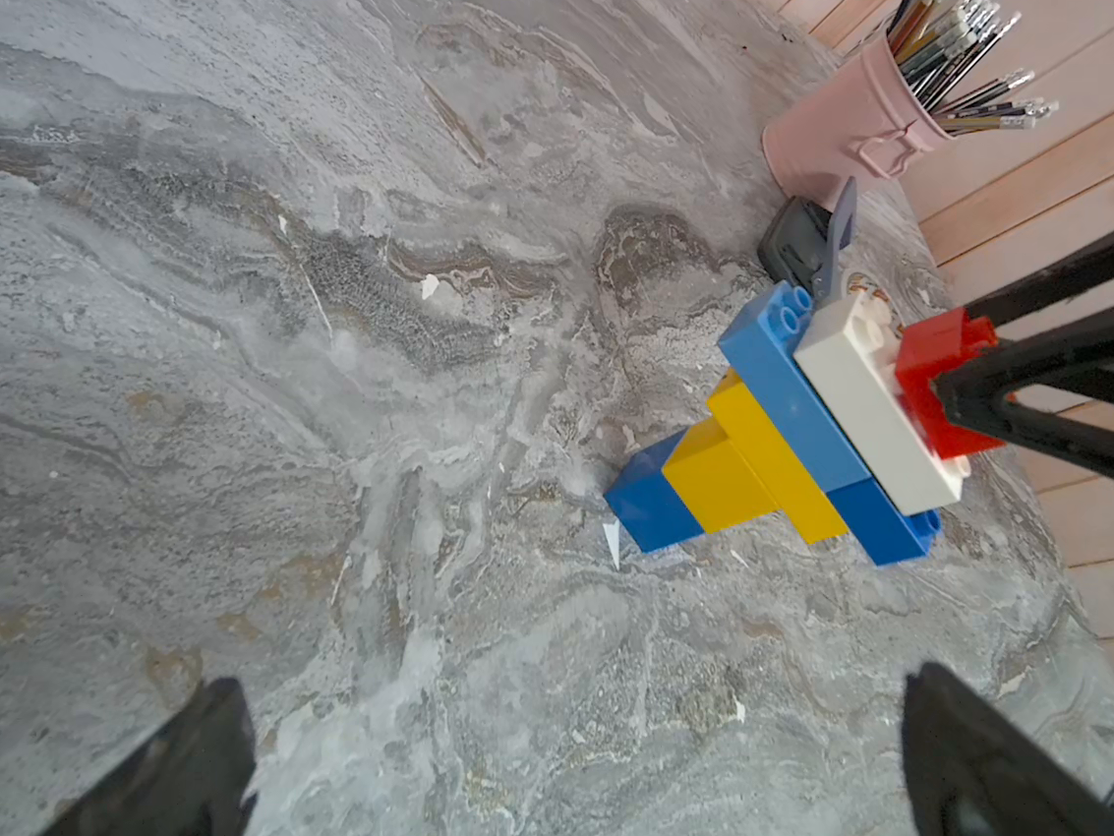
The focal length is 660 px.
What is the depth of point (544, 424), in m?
0.290
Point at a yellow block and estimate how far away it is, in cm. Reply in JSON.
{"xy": [742, 416], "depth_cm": 23.1}
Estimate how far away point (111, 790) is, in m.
0.072
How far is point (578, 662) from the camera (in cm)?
25.4
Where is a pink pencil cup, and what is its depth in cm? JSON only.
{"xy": [860, 125], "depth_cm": 48.0}
